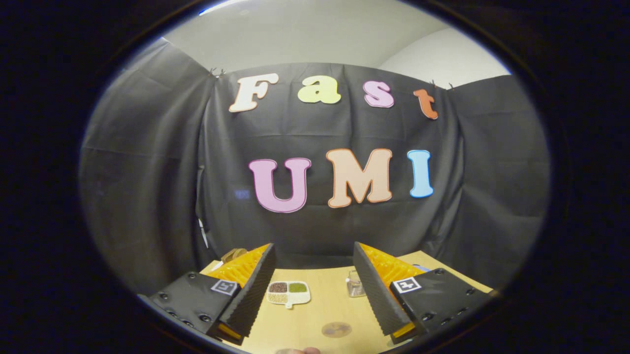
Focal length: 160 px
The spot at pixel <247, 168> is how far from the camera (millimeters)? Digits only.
737

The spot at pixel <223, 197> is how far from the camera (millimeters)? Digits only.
721

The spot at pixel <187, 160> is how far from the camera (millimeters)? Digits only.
630

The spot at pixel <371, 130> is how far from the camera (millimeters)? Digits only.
814

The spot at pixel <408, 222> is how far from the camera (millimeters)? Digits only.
815

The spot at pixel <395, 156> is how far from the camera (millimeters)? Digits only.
828

